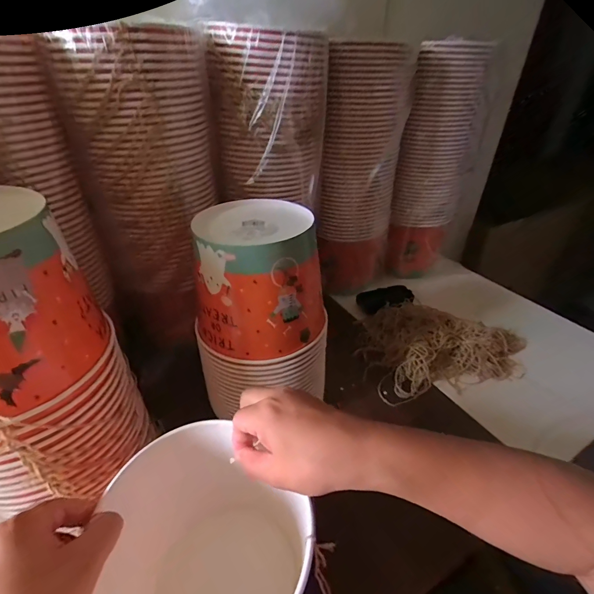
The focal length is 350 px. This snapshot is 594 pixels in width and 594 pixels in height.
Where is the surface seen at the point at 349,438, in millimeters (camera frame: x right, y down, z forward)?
(38, 102, 250)

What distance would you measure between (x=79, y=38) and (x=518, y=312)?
90.0cm

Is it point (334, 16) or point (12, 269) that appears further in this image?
point (334, 16)

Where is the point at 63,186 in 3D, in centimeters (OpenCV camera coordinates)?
(-26.6, -12.6, 39.4)

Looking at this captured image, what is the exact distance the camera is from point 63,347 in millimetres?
278

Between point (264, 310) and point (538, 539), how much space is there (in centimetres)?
27.9

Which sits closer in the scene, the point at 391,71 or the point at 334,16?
the point at 334,16

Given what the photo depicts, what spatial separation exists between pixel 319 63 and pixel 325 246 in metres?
0.288

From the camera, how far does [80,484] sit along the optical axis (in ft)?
1.045

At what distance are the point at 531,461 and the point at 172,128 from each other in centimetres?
46.7

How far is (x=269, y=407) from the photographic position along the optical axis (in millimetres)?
262

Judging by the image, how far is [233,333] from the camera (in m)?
0.369

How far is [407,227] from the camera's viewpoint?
704 millimetres

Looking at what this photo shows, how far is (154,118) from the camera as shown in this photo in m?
0.382

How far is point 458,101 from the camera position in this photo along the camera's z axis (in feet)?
1.763

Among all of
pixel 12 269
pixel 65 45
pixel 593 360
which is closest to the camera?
pixel 12 269

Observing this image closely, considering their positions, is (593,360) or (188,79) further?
(593,360)

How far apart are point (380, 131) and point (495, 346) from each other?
0.386 metres

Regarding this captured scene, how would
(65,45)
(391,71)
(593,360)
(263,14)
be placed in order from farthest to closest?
(593,360), (391,71), (263,14), (65,45)

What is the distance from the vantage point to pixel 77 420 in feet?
0.980

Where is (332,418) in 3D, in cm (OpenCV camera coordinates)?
(2.7, 9.2, 26.3)

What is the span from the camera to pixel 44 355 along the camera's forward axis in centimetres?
26.6

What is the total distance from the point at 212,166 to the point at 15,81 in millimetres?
218
